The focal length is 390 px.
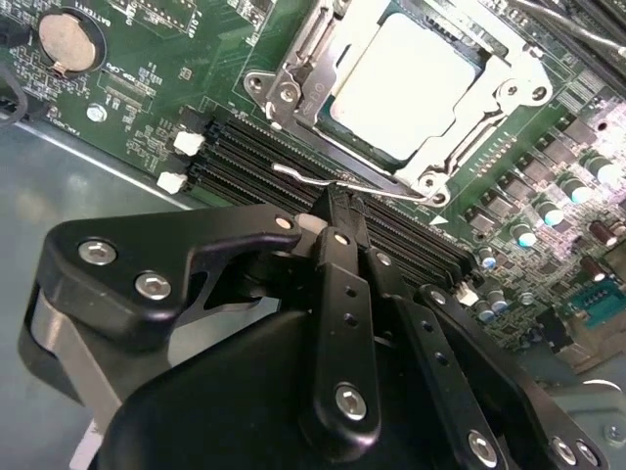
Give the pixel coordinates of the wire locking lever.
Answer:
[292, 174]

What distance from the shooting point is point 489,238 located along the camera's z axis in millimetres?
188

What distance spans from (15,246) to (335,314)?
20.9 centimetres

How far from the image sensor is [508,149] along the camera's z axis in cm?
16.1

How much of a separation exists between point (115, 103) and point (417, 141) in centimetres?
12.4

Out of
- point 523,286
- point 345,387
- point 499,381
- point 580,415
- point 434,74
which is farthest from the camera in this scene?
point 523,286

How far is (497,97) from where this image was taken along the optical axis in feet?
0.471

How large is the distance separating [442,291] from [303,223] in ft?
0.160

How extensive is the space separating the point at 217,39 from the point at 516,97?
0.373ft

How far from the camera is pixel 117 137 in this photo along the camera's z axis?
16.8cm

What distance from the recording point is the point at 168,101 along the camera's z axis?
0.517ft

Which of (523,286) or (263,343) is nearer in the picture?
(263,343)

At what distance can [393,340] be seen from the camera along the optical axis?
93 millimetres

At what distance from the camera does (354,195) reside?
0.159 meters

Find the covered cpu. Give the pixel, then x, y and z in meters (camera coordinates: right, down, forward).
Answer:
(405, 84), at (0.034, -0.054, 0.141)

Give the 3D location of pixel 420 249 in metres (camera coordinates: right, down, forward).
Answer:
(0.054, 0.008, 0.192)

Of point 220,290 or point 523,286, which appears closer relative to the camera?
point 220,290

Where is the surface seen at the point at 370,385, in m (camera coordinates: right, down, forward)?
(0.010, 0.027, 0.068)

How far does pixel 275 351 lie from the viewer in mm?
74
